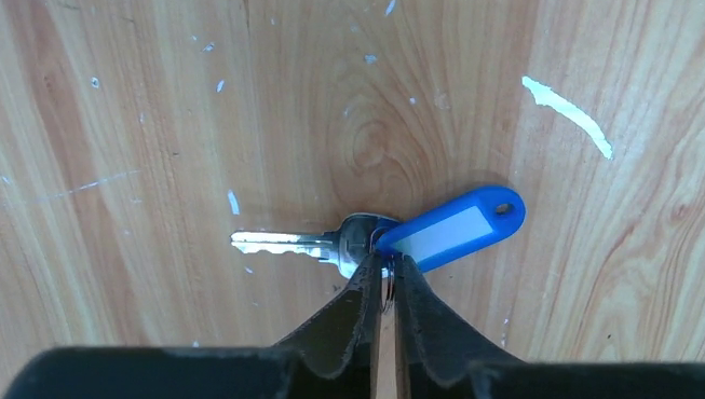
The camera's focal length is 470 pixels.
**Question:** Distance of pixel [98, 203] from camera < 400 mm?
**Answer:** Yes.

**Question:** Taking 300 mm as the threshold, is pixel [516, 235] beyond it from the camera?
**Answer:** No.

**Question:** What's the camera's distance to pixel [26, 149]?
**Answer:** 165 mm.

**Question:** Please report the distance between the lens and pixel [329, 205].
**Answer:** 150 mm.

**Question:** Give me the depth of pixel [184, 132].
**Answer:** 150 mm.

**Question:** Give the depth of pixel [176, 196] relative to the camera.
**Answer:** 161 mm.

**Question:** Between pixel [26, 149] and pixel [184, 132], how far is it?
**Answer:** 59 mm.

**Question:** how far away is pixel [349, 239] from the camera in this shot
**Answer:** 149 mm.

